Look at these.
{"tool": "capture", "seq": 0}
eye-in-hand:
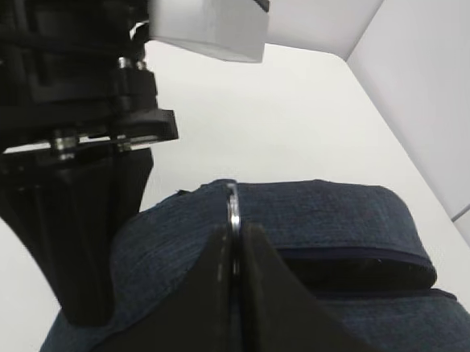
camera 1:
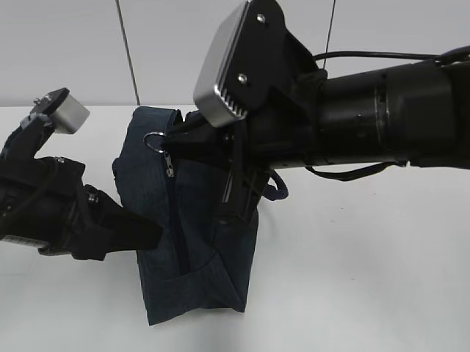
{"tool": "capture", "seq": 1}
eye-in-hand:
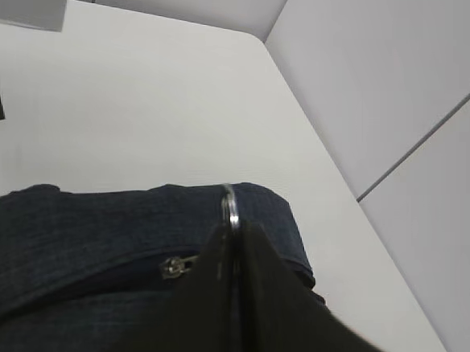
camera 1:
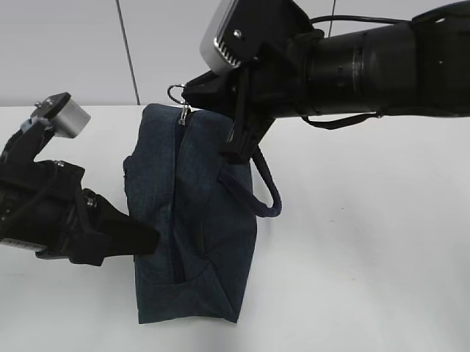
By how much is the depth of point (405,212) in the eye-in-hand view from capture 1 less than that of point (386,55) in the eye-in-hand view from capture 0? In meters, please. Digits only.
0.180
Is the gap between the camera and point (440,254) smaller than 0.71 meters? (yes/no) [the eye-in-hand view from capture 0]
Yes.
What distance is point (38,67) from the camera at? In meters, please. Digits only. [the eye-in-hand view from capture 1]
0.512
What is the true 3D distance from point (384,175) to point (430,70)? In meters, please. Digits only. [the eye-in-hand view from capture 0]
0.181
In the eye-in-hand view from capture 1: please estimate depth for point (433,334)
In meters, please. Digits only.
0.492
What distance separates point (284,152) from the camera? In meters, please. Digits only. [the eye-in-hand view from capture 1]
0.608
